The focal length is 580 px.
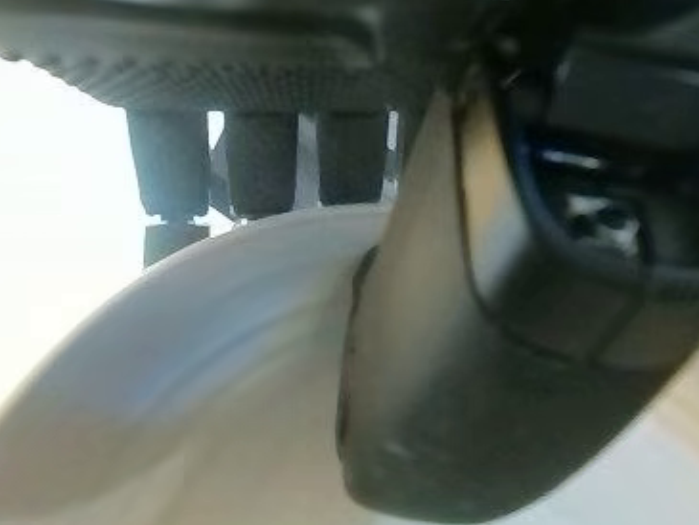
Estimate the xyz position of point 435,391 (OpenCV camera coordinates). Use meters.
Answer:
(0.010, 0.015, 0.068)

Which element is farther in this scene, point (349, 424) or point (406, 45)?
point (349, 424)

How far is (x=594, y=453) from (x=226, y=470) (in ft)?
0.20

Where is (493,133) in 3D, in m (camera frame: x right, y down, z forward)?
(0.013, -0.011, 0.052)

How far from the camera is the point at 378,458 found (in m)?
0.08

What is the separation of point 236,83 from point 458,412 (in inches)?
1.89

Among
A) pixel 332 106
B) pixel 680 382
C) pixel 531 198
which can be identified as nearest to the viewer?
pixel 531 198

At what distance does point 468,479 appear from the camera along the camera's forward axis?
3.05 inches

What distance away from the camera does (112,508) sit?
8.9 centimetres

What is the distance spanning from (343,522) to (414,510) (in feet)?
0.07

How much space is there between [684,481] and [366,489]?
81 mm

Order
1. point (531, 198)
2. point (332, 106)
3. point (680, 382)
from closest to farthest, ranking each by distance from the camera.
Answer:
point (531, 198), point (332, 106), point (680, 382)

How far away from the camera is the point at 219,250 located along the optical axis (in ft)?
0.29

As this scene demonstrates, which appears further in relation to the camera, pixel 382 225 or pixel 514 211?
pixel 382 225

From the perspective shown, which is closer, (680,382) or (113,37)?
(113,37)

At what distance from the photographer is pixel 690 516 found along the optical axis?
127 mm

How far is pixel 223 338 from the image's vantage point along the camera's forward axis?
0.316 feet

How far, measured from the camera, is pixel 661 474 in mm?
128

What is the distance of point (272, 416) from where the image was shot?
0.10 meters

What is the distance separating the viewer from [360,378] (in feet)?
0.27

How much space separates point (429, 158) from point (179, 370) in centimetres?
5.6

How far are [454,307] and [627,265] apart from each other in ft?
0.05

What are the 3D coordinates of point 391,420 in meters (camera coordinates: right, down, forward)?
(0.005, 0.021, 0.076)
